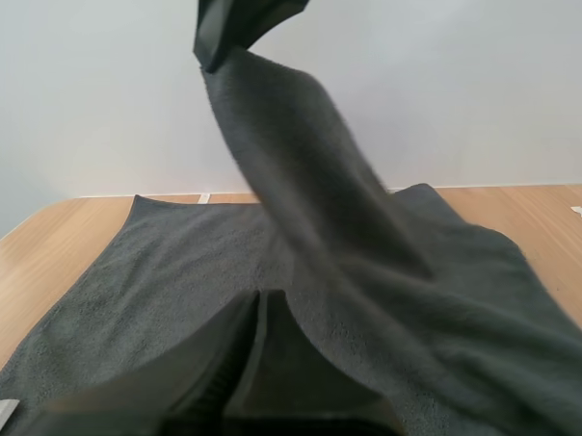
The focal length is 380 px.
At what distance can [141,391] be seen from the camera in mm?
58

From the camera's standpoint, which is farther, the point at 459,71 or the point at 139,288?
the point at 459,71

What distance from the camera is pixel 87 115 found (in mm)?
456

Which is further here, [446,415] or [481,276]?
[481,276]

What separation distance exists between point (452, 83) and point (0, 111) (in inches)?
21.16

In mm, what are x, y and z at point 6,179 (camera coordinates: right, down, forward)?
(-384, -52, 511)

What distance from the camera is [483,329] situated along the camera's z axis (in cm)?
27.2

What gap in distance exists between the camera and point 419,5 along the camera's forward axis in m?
0.374

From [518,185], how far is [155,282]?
0.452 metres

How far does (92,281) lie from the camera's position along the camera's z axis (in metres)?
0.359

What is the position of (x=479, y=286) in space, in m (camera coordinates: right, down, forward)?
(0.162, 0.059, 0.320)

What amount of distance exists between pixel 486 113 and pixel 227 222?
0.328 meters

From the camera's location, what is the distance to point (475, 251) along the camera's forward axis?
1.179ft

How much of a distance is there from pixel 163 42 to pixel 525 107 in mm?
417

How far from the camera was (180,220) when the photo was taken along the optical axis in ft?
1.455

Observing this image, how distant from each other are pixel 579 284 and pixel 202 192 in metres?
0.424

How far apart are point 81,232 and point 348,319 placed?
0.329 meters

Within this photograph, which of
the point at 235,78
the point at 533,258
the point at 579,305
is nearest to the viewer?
the point at 235,78

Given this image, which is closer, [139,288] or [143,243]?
[139,288]

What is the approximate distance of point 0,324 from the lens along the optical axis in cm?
32.2

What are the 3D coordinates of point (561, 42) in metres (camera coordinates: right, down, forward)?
(0.288, -0.187, 0.386)

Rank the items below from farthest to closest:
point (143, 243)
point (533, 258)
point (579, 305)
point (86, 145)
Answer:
point (86, 145)
point (143, 243)
point (533, 258)
point (579, 305)

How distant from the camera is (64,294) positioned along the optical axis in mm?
351
